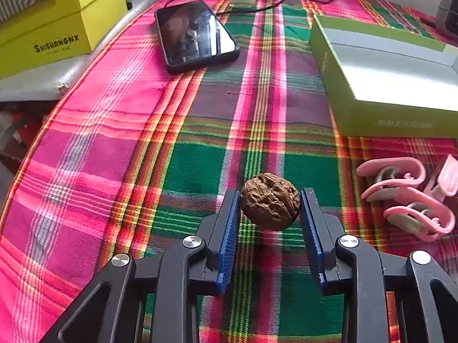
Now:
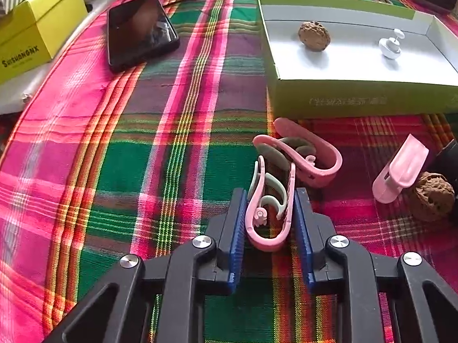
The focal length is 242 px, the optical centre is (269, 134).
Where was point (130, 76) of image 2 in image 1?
[191, 80]
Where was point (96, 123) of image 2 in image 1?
[157, 122]
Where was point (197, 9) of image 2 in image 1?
[249, 22]
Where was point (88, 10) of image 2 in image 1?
[128, 8]
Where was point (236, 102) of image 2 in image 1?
[304, 116]
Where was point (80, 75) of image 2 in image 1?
[130, 71]
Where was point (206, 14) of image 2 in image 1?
[259, 29]
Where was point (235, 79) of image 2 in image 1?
[300, 95]
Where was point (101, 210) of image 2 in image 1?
[170, 210]
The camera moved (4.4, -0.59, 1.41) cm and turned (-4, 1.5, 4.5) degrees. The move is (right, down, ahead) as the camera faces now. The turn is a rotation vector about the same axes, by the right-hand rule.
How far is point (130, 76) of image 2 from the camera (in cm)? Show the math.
In image 1: (191, 80)
Lens distortion: too large to triangulate
Depth by eye: about 18.5 cm
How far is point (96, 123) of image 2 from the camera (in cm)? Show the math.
In image 1: (157, 122)
Lens distortion: too large to triangulate
Depth by eye: about 15.4 cm
